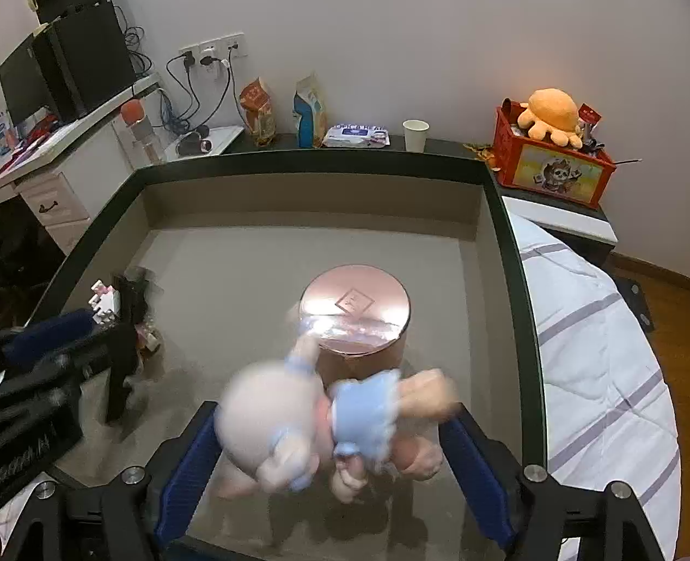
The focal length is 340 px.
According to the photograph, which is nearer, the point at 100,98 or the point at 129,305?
the point at 129,305

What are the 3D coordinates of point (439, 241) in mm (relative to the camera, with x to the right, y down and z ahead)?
(68, -29, 235)

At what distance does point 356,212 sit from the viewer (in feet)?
0.827

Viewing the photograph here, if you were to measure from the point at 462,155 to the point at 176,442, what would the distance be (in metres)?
1.039

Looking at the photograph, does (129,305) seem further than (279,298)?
No

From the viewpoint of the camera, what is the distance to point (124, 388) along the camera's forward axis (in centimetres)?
15.0

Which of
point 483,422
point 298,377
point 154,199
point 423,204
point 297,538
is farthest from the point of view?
point 154,199

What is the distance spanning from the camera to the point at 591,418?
0.143m

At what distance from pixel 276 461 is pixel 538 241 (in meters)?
0.247

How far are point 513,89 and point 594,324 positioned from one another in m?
0.939

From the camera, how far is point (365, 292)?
0.143 m

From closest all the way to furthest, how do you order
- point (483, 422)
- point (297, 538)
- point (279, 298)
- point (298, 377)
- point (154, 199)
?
point (298, 377), point (297, 538), point (483, 422), point (279, 298), point (154, 199)

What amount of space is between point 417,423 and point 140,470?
7.9 cm

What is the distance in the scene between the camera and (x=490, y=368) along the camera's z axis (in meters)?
0.164

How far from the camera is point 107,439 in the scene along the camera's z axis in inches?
5.87

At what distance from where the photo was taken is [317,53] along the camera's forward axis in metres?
0.857

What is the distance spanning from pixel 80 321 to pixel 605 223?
1089 millimetres

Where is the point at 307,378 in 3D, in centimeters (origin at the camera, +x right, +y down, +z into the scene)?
(-1.2, 3.0, 10.0)

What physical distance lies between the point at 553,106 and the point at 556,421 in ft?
2.791

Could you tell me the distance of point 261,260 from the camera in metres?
0.233

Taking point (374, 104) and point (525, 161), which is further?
point (374, 104)

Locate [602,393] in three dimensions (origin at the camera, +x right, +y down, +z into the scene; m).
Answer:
(0.158, 0.062, 0.151)

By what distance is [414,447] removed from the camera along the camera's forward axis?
3.66 inches
